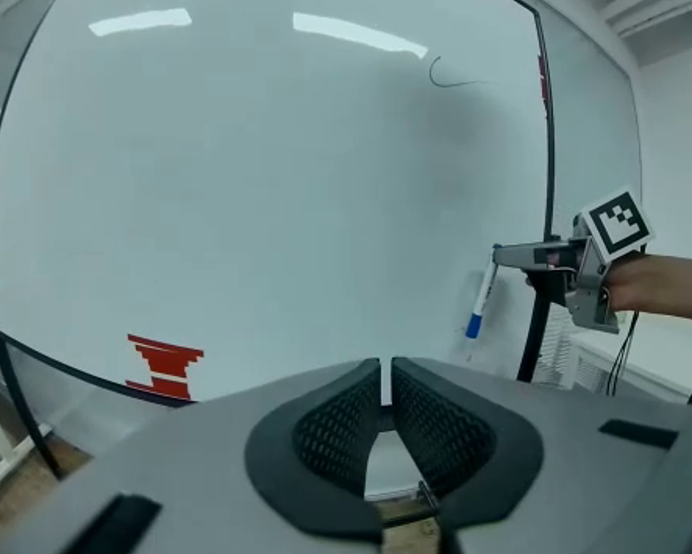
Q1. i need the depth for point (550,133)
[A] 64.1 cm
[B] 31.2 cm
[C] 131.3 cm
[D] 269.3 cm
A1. B

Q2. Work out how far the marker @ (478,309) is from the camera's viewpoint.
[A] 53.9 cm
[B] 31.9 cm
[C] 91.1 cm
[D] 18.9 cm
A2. B

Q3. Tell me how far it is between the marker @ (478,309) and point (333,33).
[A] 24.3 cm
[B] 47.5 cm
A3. B

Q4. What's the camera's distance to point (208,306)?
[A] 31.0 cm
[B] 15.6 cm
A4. A

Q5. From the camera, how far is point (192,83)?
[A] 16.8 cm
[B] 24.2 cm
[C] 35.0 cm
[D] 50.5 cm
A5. B

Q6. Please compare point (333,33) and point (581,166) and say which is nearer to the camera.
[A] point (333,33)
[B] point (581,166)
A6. A

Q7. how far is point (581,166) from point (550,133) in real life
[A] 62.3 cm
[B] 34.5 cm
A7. A

